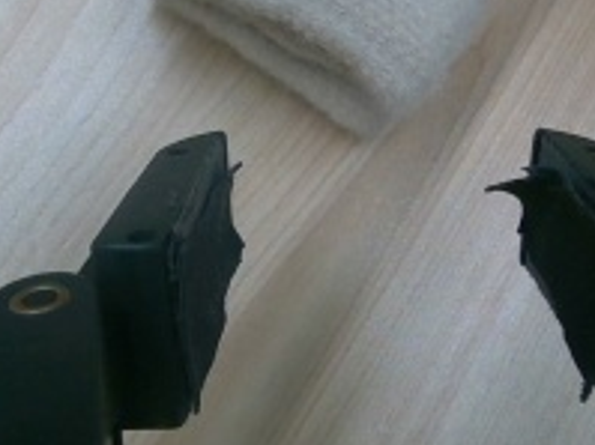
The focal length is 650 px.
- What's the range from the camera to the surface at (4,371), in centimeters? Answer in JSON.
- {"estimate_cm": 6.6}
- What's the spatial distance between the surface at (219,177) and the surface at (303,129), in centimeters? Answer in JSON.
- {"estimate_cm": 6.6}
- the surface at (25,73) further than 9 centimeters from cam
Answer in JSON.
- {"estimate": true}
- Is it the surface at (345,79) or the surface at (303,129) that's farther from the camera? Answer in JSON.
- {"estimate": "surface at (303,129)"}
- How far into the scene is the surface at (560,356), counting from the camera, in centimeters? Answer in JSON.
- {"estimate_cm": 15.6}
